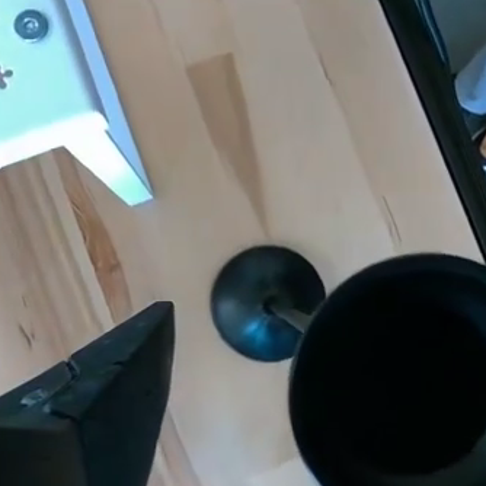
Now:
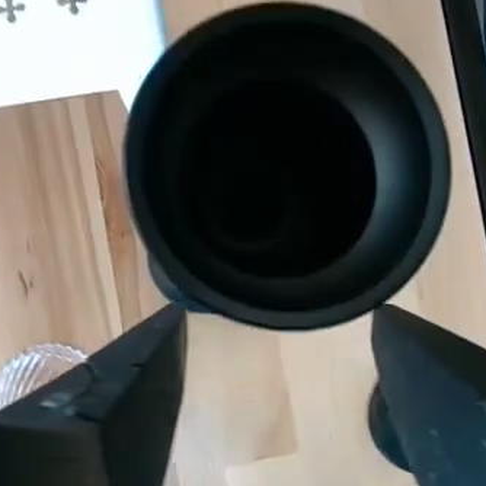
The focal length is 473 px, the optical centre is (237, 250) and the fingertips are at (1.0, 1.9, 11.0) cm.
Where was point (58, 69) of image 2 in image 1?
[0, 142]
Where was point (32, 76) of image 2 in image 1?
out of view
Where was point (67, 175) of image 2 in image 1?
[48, 225]
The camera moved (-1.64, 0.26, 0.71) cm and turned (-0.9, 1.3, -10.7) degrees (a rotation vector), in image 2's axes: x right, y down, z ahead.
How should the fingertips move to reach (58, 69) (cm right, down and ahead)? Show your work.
In image 1: (0, 142)
Lens distortion: small
Corrected for the turn = (0, 142) rotated by (0.9, -1.3, 10.7) degrees = (11, 89)
Disparity in x = 11 - 58 = -47 px
Pixels from centre = 11 - 237 = -226 px
Depth = (focal length × move right - pixels from centre × move ahead) / disparity = (473 × (-1.64) - (-226) × 0.71) / (-47) = (-775.72 - (-160.46)) / (-47) = -615.26 / (-47) = 13.1 cm
Right of the camera = (x - centre x) × depth / focal length = (58 - 237) × 13.1 / 473 = -5.0 cm
Down from the camera = (y - centre y) × depth / focal length = (69 - 250) × 13.1 / 473 = -5.0 cm
From the fingertips = (right, down, depth) - fingertips = (-5.0, -5.0, 13.1) - (1.0, 1.9, 11.0) = (-6.0, -6.9, 2.1) cm
Between the fingers? no
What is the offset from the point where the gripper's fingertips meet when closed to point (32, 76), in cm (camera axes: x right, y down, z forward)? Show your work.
In image 1: out of view, so can't triangulate
Depth by eye ≈ 12.2 cm
Right of the camera = (x - centre x) × depth / focal length = (32 - 237) × 12.2 / 473 = -5.3 cm
Down from the camera = (y - centre y) × depth / focal length = (76 - 250) × 12.2 / 473 = -4.5 cm
From the fingertips = (right, down, depth) - fingertips = (-5.3, -4.5, 12.2) - (1.0, 1.9, 11.0) = (-6.3, -6.4, 1.2) cm
Between the fingers? no
